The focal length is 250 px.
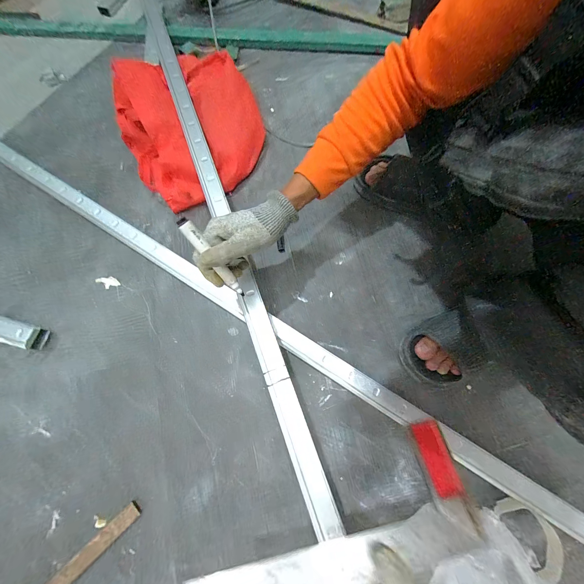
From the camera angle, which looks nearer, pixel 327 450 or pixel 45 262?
pixel 327 450

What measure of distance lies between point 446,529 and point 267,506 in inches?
10.53

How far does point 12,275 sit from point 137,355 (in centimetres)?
33.6

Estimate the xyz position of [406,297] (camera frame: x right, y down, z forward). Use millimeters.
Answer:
(230, 11, 511)

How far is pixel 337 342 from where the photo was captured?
487mm

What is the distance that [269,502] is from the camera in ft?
1.361

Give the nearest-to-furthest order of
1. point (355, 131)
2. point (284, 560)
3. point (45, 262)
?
point (284, 560) < point (355, 131) < point (45, 262)

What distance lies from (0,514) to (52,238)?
0.501 m

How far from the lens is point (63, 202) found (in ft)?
1.836

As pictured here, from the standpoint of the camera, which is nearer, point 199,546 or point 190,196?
point 199,546

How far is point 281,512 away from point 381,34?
1.091 m

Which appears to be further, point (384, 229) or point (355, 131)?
point (384, 229)

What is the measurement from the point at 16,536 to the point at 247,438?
0.389 meters

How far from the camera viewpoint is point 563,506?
0.401 metres

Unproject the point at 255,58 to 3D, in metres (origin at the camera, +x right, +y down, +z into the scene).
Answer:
(-0.100, -0.645, 0.702)

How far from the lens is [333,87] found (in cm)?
66.0

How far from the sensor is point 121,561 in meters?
0.392

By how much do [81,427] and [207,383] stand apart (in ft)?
0.743

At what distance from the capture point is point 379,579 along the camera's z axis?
0.242m

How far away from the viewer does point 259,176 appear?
1.959ft

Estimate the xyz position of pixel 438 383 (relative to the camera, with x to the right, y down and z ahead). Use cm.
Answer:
(25.7, 16.1, 44.6)

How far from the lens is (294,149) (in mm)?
616

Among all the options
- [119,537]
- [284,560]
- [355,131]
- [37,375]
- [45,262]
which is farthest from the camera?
[45,262]
